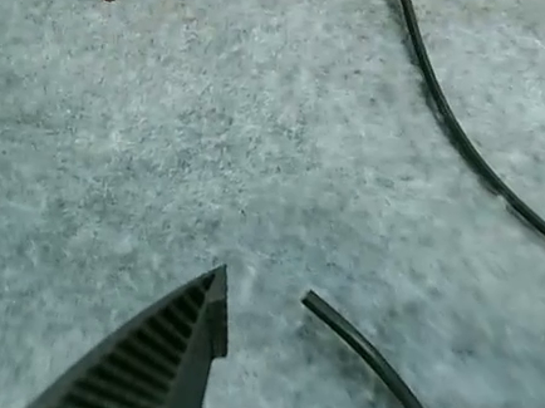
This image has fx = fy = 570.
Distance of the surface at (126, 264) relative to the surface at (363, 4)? 0.125m
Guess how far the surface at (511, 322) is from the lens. 0.180m
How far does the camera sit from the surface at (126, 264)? 0.184m
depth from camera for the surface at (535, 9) 0.207m
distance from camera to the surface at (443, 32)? 0.205m
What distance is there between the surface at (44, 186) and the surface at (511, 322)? 0.158m
